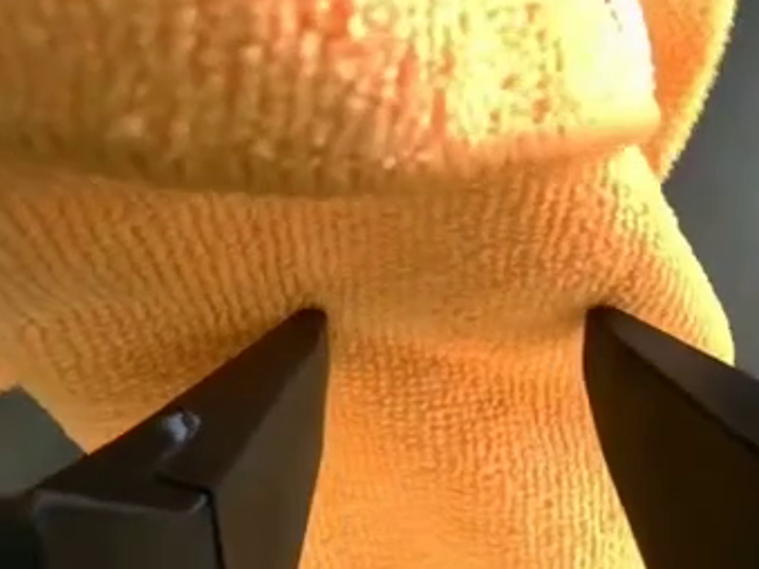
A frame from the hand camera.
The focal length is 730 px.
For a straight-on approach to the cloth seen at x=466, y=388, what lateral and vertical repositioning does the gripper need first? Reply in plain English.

Go 0.001 m to the left and 0.007 m down.

